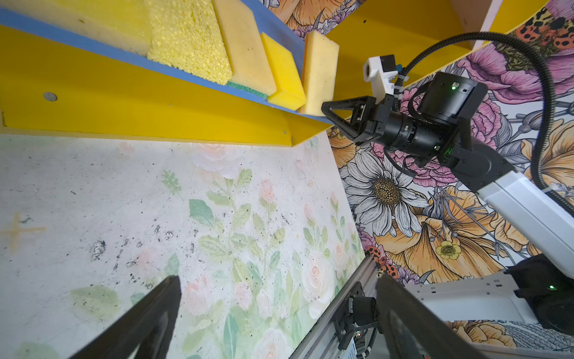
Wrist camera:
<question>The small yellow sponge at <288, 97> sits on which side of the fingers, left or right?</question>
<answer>right</answer>
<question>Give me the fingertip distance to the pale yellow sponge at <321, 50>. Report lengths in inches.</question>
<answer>13.8</answer>
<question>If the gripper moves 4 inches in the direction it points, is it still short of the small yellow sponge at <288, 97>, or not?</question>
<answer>Yes.</answer>
